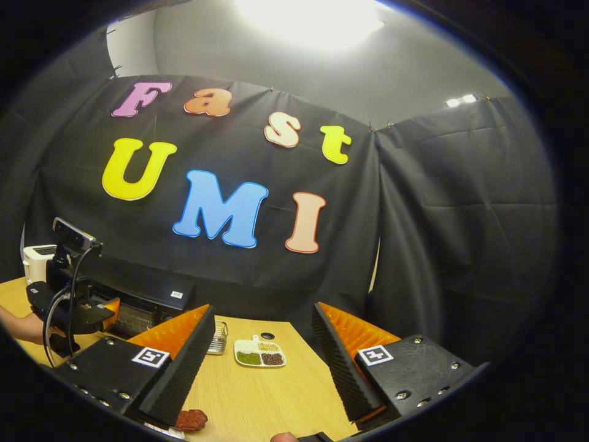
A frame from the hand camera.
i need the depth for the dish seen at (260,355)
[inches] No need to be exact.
I'd estimate 17 in.

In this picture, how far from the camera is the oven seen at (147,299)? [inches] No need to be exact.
I'd estimate 13 in.

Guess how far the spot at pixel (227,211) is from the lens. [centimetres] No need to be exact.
The camera is 73 cm from the spot at pixel (227,211).

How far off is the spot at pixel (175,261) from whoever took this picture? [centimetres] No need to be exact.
About 64 cm from the camera.

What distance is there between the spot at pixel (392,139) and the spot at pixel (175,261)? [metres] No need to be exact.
About 1.37 m.

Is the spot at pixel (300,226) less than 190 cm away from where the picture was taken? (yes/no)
yes

